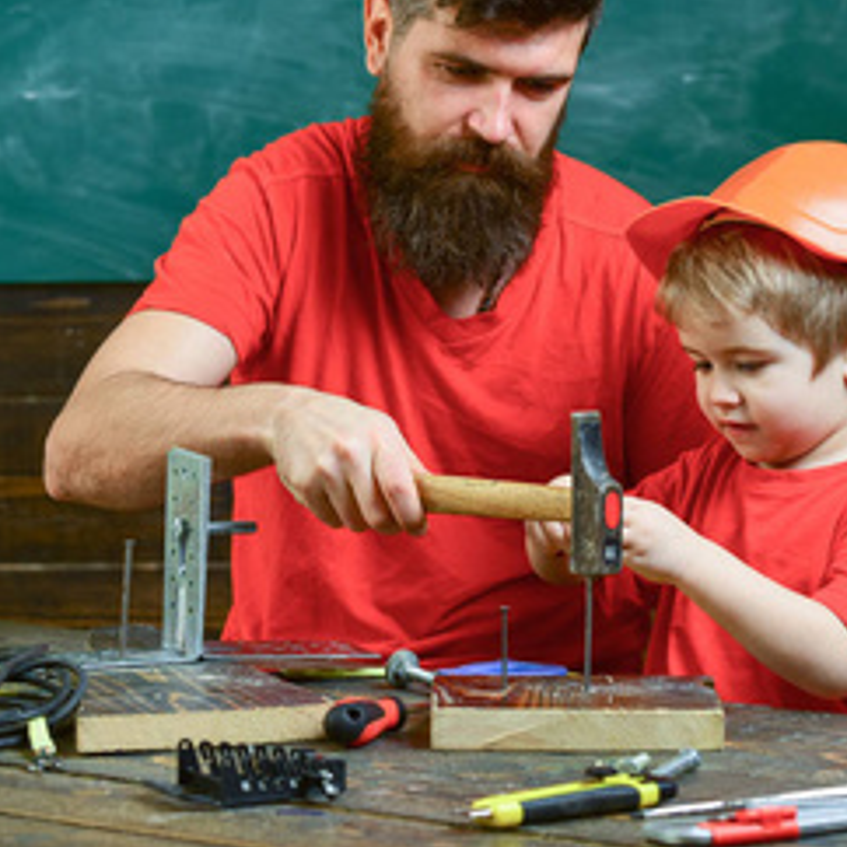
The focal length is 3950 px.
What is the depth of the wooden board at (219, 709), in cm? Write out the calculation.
Opposite edges: (75, 717), (333, 699)
True size across the view ≈ 16.3 cm
Apparent size = √((333 − 75)² + (717 − 699)²) = 259 px
Depth = focal length × true size / apparent size = 3950 × 16.3 / 259 = 248.6 cm
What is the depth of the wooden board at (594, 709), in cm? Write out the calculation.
Opposite edges: (428, 710), (725, 716)
True size across the view ≈ 18.6 cm
Apparent size = √((725 − 428)² + (716 − 710)²) = 297 px
Depth = focal length × true size / apparent size = 3950 × 18.6 / 297 = 247.4 cm
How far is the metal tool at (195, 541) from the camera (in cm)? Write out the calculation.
Opposite edges: (79, 656), (383, 656)
True size across the view ≈ 20.1 cm
Apparent size = 383 − 79 = 304 px
Depth = focal length × true size / apparent size = 3950 × 20.1 / 304 = 261.2 cm
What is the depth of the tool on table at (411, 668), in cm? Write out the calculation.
Opposite edges: (384, 672), (435, 672)
True size across the view ≈ 3.4 cm
Apparent size = 435 − 384 = 51 px
Depth = focal length × true size / apparent size = 3950 × 3.4 / 51 = 263.3 cm
